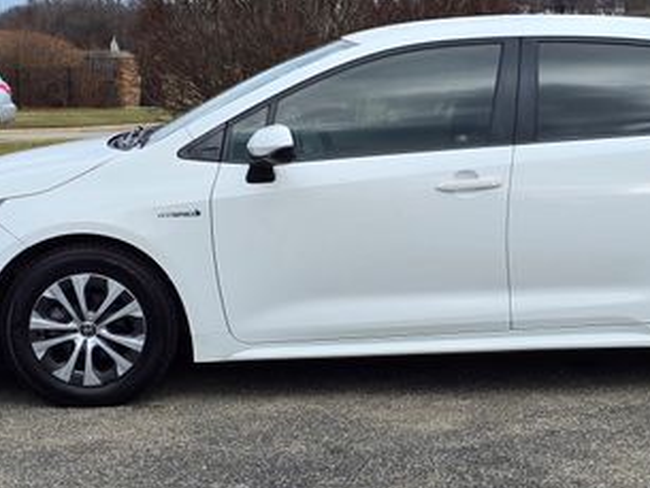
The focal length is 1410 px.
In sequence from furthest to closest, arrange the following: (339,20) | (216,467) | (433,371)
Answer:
(339,20), (433,371), (216,467)

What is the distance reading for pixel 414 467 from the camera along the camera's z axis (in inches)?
194

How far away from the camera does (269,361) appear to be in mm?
5926

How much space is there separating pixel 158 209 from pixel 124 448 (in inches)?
38.9

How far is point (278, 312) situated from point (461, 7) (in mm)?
14481

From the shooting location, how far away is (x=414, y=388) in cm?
602

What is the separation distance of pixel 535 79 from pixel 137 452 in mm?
2210

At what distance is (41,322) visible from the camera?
572 cm

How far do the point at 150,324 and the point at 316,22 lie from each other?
535 inches

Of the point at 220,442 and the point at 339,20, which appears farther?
the point at 339,20

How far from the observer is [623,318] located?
5750 millimetres

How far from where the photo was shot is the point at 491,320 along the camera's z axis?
18.8ft

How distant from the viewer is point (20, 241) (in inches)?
224

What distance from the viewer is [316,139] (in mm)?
5773

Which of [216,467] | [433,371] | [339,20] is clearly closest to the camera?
[216,467]

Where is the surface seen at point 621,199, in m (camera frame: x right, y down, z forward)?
(1.20, -0.18, 5.69)

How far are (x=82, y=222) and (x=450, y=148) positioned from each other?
4.92 ft

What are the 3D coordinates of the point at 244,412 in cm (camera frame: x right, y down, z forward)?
(-32, 68, 571)

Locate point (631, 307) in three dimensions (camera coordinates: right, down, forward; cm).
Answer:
(126, 26, 574)

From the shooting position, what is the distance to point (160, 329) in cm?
572

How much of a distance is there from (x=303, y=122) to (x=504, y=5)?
15.1 metres

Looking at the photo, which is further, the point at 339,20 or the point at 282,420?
the point at 339,20
